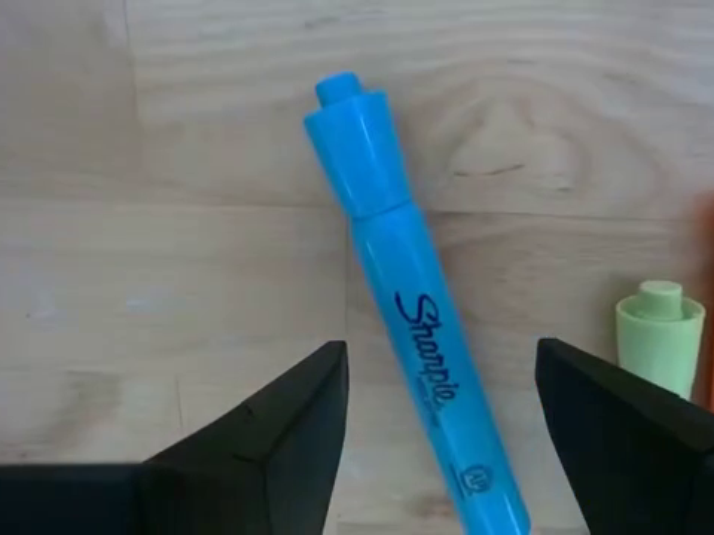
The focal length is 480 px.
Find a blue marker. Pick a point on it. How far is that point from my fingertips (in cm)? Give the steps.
Where the fingertips would meet: at (437, 356), depth ≈ 11.0 cm
Blue marker: at (350, 127), depth ≈ 8.6 cm
Ahead = object depth − fingertip depth = 8.6 − 11.0 = -2.4 cm
Right of the fingertips ≈ -1.8 cm
Down from the fingertips ≈ -4.5 cm
Distance = √(ahead² + right² + down²) = √((-2.4)² + (-1.8)² + (-4.5)²) = 5.4 cm
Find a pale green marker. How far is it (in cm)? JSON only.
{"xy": [661, 317], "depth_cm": 10.5}
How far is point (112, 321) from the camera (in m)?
0.120
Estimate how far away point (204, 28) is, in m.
0.097
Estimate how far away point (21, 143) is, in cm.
10.6
